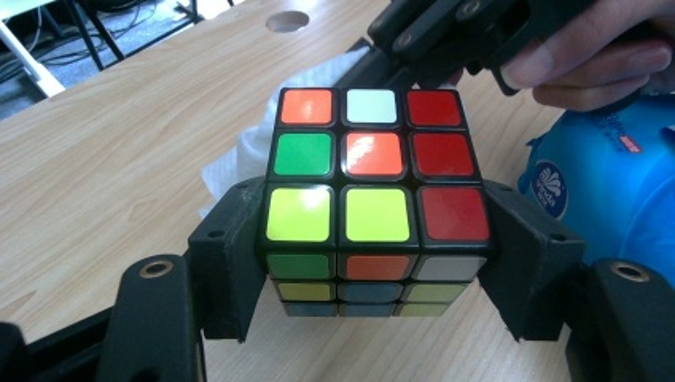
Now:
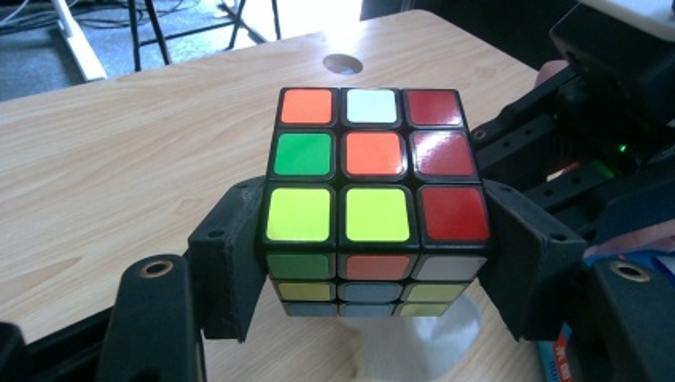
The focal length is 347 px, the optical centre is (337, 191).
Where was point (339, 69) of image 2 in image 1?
[286, 28]
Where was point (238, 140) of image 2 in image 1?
[185, 129]
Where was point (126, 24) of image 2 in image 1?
[88, 52]
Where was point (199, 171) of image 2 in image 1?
[149, 170]
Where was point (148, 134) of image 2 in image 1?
[91, 147]
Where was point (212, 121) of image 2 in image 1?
[155, 116]
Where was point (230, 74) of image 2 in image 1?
[167, 63]
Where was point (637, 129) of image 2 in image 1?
out of view
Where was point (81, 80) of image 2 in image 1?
hidden
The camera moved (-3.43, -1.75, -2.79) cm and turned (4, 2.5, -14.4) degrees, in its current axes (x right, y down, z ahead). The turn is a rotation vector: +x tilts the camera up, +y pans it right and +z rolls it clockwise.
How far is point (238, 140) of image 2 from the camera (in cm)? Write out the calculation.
In image 1: (185, 129)
Lens distortion: small
With the camera's turn undone = (185, 129) rotated by (-4, -2.5, 14.4) degrees = (186, 115)
Parallax in x = 186 - 238 = -52 px
Pixels from centre = 186 - 337 = -151 px
Depth = (focal length * move right - pixels from centre * move ahead) / parallax = (347 * (-3.43) - (-151) * (-2.79)) / (-52) = (-1190.21 - 421.29) / (-52) = -1611.5 / (-52) = 31.0 cm
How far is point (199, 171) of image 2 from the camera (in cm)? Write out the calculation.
In image 1: (149, 170)
Lens distortion: small
With the camera's turn undone = (149, 170) rotated by (-4, -2.5, 14.4) degrees = (139, 145)
Parallax in x = 139 - 199 = -60 px
Pixels from centre = 139 - 337 = -198 px
Depth = (focal length * move right - pixels from centre * move ahead) / parallax = (347 * (-3.43) - (-198) * (-2.79)) / (-60) = (-1190.21 - 552.42) / (-60) = -1742.63 / (-60) = 29.0 cm
